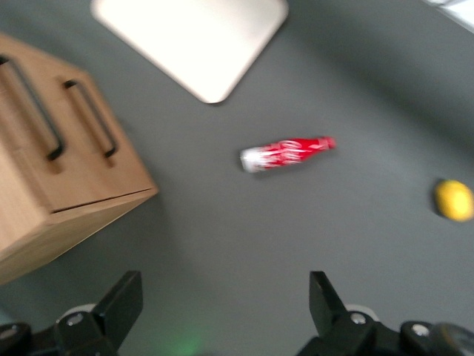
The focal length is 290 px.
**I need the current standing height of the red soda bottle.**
0.044 m.

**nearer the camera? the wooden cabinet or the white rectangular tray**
The wooden cabinet.

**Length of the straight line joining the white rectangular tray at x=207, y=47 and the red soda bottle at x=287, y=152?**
0.300 m.

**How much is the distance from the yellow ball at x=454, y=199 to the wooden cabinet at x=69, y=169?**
0.726 m.

